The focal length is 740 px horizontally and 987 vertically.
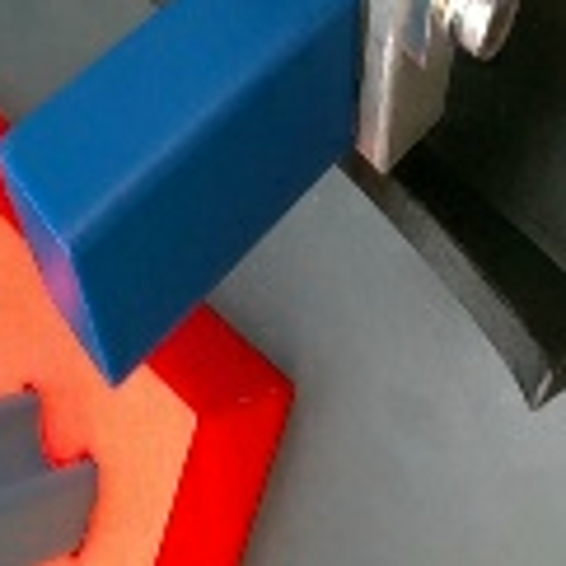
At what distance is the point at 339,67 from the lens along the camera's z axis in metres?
0.135

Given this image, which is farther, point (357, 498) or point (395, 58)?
point (357, 498)

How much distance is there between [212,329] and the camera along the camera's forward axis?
24.9cm

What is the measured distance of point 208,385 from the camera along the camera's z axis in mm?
219

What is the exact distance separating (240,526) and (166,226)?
0.482 feet

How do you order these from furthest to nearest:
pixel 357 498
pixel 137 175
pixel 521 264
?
1. pixel 357 498
2. pixel 521 264
3. pixel 137 175

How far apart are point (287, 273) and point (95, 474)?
7.6cm

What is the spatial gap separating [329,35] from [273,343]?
129 millimetres

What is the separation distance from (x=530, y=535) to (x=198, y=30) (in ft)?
0.460

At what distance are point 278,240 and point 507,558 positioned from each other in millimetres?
102

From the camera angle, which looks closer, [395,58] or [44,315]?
[395,58]

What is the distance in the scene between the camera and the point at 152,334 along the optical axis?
0.130 metres

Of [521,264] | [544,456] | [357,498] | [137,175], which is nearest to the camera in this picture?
[137,175]

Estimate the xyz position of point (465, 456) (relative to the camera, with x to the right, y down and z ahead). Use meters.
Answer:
(0.052, 0.037, 0.211)

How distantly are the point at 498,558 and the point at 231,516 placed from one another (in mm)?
84

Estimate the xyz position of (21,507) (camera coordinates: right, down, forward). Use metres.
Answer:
(-0.072, 0.046, 0.205)

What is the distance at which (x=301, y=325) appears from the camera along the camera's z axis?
9.51 inches

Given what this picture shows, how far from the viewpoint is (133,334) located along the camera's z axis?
0.125 m

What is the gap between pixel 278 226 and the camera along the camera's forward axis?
9.68 inches

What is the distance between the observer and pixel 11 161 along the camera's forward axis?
0.369 feet

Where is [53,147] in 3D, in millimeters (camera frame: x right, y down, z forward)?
(-35, -16, 113)

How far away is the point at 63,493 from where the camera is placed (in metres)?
0.217

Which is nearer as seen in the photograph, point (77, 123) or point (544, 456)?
point (77, 123)
